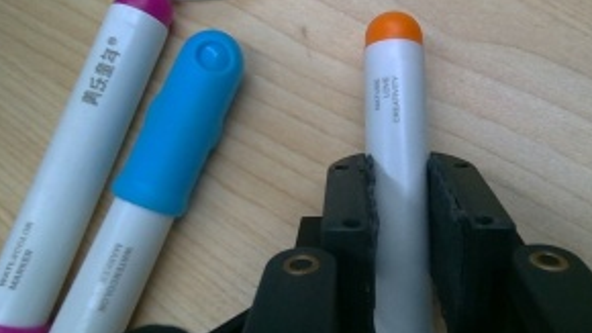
Which way along the image's horizontal axis does the blue cap at x=182, y=129 need to go to meet the orange cap at x=392, y=25? Reply with left or right. right
Measured from the orange cap at x=392, y=25, is the blue cap at x=182, y=129 up or down in the camera frame? down
Would the robot find the blue cap at x=182, y=129 too wide for its fingers, which open to 4 cm? nope
